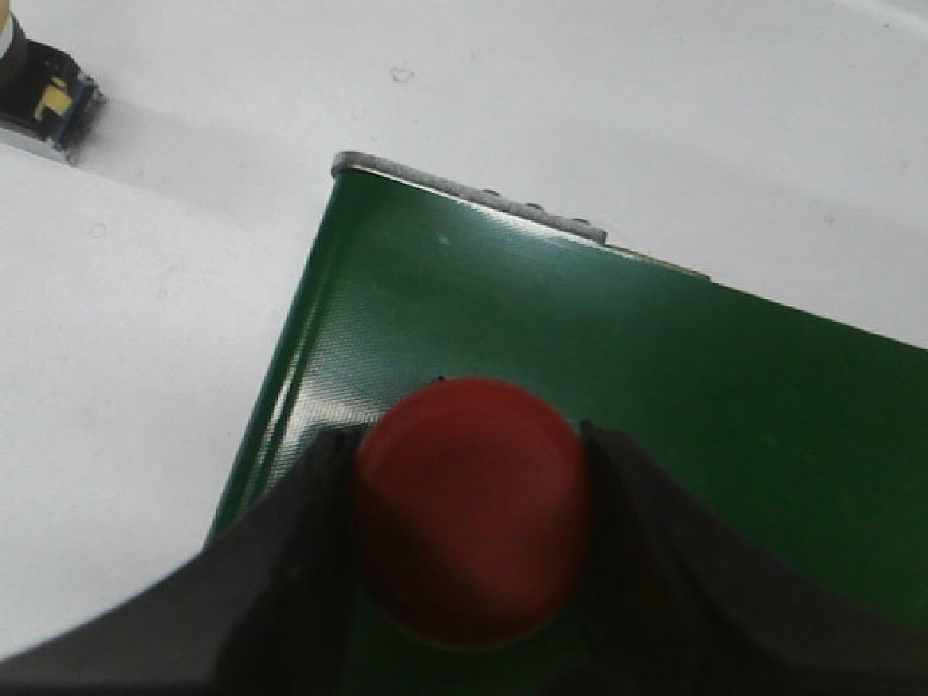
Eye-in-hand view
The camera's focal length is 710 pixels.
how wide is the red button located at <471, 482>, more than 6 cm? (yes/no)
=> No
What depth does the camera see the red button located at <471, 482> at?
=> 10.9 cm
